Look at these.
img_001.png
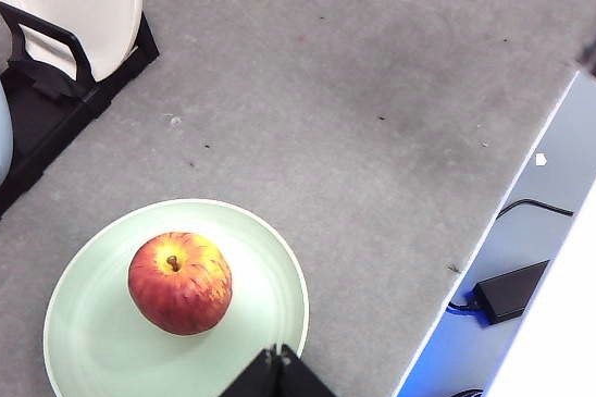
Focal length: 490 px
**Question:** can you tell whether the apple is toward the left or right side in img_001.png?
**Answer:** Left.

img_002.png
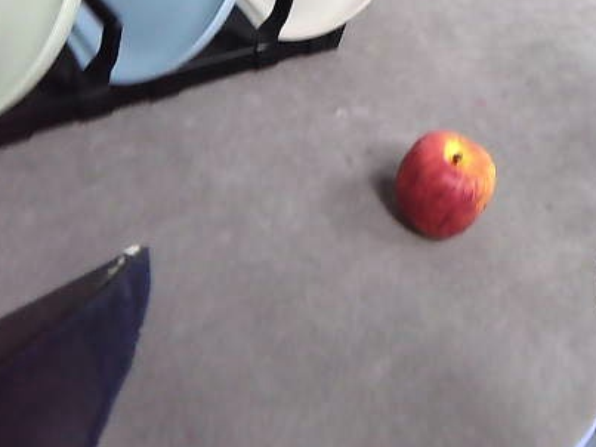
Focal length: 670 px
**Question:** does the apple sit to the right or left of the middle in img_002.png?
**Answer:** Right.

